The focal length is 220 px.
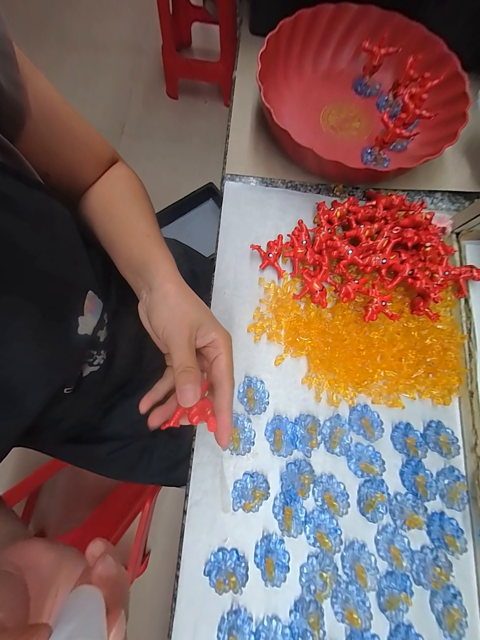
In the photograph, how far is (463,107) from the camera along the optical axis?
257 millimetres

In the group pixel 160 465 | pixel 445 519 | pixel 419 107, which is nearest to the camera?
pixel 445 519

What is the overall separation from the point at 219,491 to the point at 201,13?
185.8cm

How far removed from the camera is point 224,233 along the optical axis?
0.888 feet

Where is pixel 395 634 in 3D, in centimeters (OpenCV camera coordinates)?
(13.7, 27.6, 19.7)

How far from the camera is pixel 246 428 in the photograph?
228 millimetres

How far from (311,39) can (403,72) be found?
0.13m

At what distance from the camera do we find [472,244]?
257 millimetres

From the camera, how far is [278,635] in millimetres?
191

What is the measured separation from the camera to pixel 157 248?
211 millimetres

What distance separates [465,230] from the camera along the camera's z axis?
255mm

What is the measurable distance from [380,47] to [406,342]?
34.9cm

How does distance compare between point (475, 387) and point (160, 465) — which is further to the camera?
point (160, 465)

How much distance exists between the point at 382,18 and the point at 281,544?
589 millimetres

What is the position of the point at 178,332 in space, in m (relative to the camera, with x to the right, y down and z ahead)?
(-0.046, 0.010, 0.166)

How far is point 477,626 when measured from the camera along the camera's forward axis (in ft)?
0.65

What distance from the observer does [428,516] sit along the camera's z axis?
0.21 meters

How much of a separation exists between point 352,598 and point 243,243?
0.36 meters

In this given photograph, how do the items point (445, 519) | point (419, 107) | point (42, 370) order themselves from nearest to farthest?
1. point (42, 370)
2. point (445, 519)
3. point (419, 107)

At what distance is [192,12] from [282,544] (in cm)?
198.3

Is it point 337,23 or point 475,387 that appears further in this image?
point 337,23

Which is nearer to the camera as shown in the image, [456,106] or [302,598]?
[302,598]

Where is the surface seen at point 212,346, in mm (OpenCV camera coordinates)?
(-21, 21, 176)
